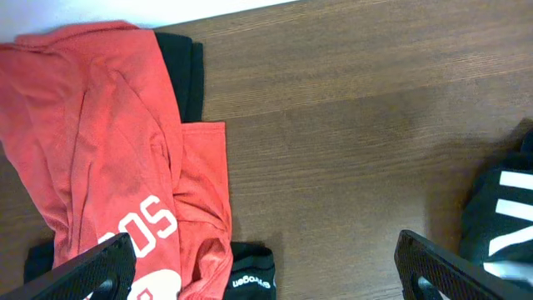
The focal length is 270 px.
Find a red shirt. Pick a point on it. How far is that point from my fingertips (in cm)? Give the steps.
Where the fingertips would meet: pixel (264, 246), depth ≈ 9.5 cm
Red shirt: pixel (101, 142), depth ≈ 34.0 cm
Forward = object depth - fingertip depth = 34.0 - 9.5 = 24.5 cm
Right of the fingertips ≈ -20.9 cm
Down from the fingertips ≈ -4.5 cm
Total distance = sqrt(forward^2 + right^2 + down^2) = sqrt(24.5^2 + (-20.9)^2 + (-4.5)^2) = 32.5 cm
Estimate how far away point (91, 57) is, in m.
0.361
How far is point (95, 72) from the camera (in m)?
0.361
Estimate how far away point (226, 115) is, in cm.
36.2
